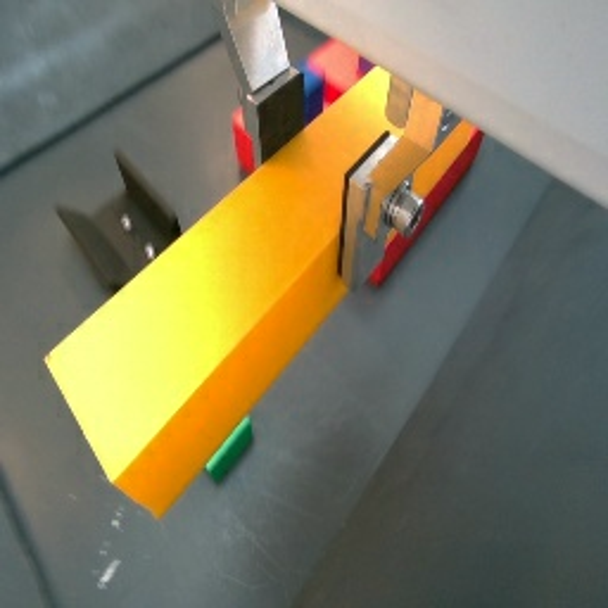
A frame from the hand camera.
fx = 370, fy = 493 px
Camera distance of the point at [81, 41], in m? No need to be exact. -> 0.54 m
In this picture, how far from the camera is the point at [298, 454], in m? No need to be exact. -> 0.33 m
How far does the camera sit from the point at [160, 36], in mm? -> 593 mm
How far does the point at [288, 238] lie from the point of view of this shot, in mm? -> 138 mm
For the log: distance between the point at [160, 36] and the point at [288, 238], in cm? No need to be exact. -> 59 cm
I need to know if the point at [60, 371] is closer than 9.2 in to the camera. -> yes
